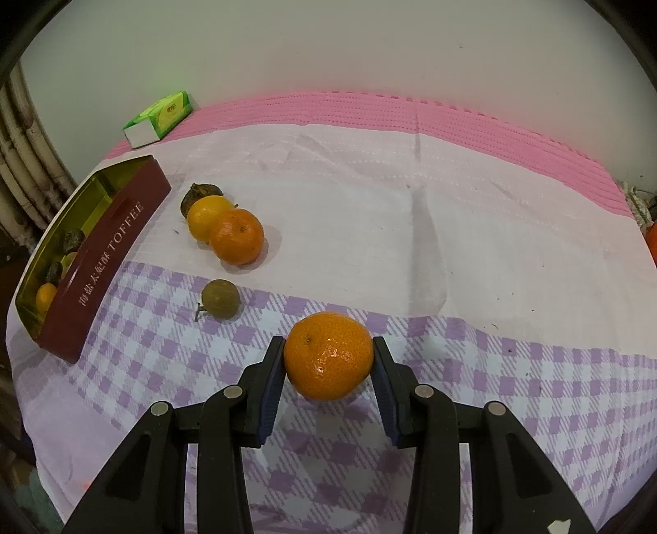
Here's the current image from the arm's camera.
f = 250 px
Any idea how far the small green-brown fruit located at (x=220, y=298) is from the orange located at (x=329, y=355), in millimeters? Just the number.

80

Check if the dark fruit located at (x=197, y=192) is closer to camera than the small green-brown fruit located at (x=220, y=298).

no

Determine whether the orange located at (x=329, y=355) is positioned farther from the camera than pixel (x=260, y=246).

no

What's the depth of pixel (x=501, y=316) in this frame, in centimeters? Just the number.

13.7

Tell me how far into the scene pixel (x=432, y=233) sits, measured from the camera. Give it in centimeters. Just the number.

16.5

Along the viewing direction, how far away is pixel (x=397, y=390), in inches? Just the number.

3.1

